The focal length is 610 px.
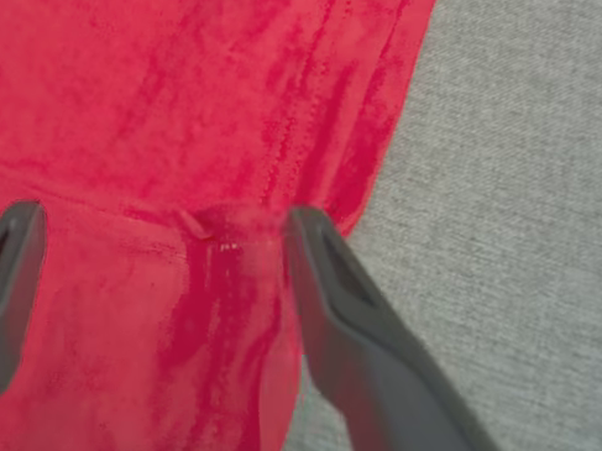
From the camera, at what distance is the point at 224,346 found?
13.9 centimetres

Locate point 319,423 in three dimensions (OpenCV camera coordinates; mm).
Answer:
(3, 43, 143)

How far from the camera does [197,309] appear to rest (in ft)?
0.465

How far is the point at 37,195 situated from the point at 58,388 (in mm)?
48

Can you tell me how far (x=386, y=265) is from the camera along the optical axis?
154 mm

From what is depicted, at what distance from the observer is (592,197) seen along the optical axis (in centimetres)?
16.5

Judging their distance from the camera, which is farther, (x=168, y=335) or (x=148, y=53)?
(x=148, y=53)

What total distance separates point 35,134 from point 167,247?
49mm

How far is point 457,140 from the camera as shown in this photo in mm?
166

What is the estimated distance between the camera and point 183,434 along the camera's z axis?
5.24 inches

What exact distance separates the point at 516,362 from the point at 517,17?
0.092 meters

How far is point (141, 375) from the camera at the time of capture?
0.445 feet

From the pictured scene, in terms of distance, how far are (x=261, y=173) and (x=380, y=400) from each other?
83 millimetres

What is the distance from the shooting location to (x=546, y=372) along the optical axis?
15.1cm

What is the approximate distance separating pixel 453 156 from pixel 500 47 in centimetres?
3.6

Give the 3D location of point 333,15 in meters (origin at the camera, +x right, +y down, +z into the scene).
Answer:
(0.009, -0.057, 0.170)

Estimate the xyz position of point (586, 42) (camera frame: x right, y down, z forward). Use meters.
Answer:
(0.074, -0.049, 0.180)

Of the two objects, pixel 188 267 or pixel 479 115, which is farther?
pixel 479 115

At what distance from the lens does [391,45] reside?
0.170m

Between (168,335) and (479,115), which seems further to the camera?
(479,115)
